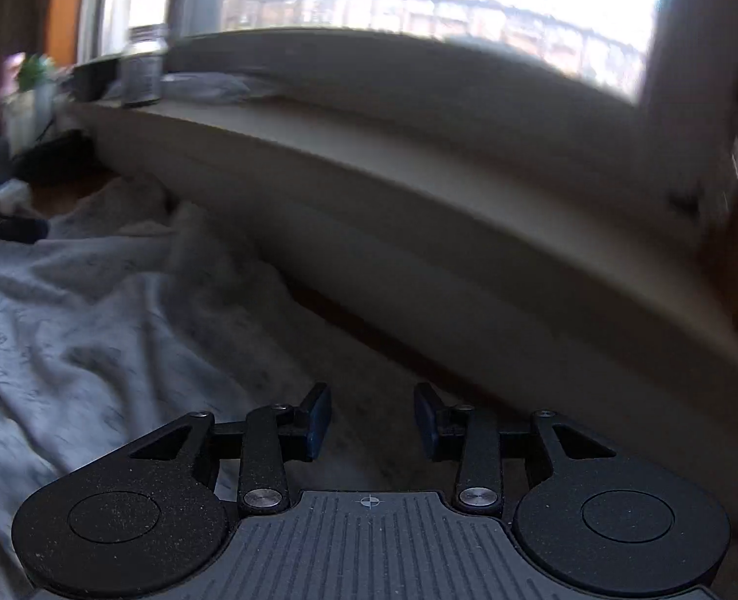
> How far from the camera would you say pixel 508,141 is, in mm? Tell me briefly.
Seen from the camera, pixel 508,141 lies at a depth of 192 mm.
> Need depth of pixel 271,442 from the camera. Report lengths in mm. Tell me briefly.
From where the picture was taken, pixel 271,442 is about 76 mm away.
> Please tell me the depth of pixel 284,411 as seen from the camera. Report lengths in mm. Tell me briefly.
Measured from the camera, pixel 284,411 is 95 mm away.
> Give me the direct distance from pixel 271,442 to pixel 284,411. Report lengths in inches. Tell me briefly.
Between pixel 271,442 and pixel 284,411, the distance is 0.7 in.
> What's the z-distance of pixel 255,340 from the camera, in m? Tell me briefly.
The distance between the lens and pixel 255,340 is 0.197 m.
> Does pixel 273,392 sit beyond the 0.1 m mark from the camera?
Yes.
